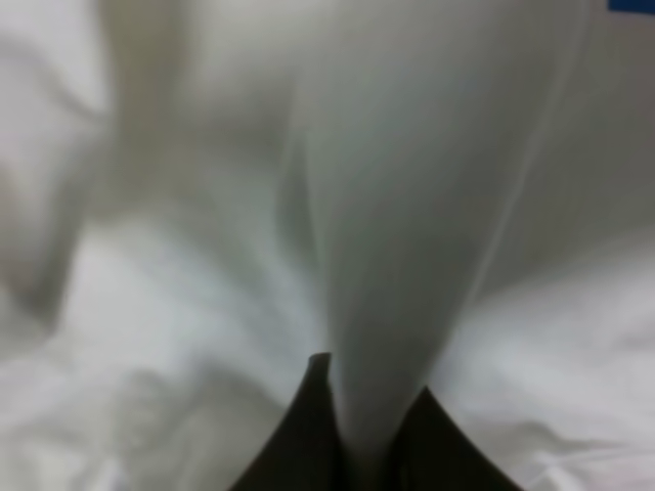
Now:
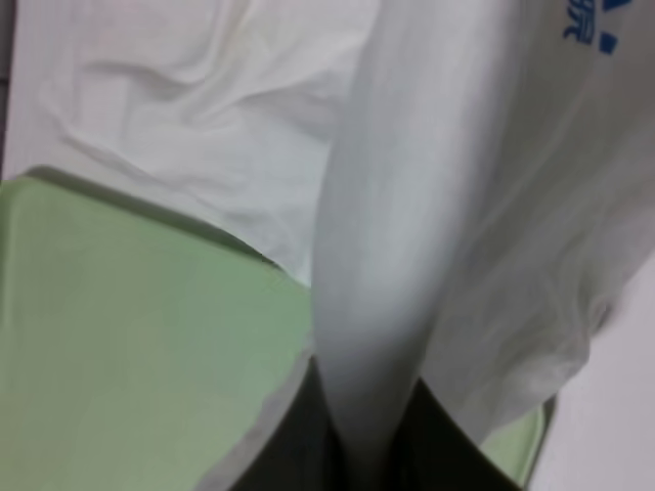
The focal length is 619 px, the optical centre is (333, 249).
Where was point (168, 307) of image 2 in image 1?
out of view
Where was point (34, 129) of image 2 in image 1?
out of view
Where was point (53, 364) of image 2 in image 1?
out of view
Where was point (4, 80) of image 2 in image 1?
out of view
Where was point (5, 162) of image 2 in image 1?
out of view
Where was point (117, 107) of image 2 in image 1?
out of view
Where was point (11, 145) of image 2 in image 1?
out of view
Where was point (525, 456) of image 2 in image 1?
out of view
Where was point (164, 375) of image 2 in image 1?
out of view
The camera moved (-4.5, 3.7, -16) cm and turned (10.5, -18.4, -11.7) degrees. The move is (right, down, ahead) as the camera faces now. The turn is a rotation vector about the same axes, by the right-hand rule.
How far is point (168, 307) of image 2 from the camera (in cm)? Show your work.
In image 1: out of view, so can't triangulate
Depth by eye ~ 37.1 cm
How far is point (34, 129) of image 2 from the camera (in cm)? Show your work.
In image 1: out of view, so can't triangulate
Depth by eye ~ 39.2 cm
